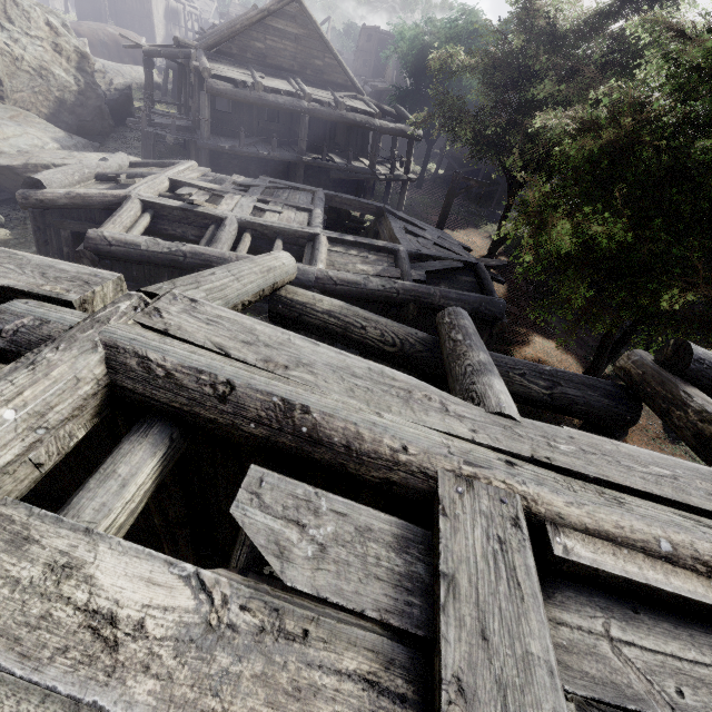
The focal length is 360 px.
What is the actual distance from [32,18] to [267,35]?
1087 cm

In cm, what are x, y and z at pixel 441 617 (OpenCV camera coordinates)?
(28, 88, 119)

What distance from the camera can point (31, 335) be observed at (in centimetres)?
177

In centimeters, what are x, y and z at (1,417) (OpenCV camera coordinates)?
(-136, 24, 137)

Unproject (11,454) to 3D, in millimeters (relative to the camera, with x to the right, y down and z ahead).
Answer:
(-1304, 373, 1349)

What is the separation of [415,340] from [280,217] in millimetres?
7138

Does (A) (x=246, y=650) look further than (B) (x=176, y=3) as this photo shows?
No

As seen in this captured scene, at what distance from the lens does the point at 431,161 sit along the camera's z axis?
4012cm

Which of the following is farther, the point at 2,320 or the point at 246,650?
the point at 2,320

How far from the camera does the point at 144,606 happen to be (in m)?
1.15

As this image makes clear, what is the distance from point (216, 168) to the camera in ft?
62.2

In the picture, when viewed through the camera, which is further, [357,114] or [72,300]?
[357,114]

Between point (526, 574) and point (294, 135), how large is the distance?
73.4 feet

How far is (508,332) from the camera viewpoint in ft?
49.0

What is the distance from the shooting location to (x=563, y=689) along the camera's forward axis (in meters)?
1.22

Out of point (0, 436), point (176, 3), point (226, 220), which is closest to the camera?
point (0, 436)

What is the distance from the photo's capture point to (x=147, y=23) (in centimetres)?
4669

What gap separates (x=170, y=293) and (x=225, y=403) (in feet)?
3.17

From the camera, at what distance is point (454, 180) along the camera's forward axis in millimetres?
13766

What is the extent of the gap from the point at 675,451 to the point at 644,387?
10850 millimetres

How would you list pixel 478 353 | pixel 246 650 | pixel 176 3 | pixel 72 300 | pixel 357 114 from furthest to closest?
1. pixel 176 3
2. pixel 357 114
3. pixel 478 353
4. pixel 72 300
5. pixel 246 650

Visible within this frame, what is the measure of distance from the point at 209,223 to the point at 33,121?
49.1 feet

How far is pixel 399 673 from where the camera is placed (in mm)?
1174
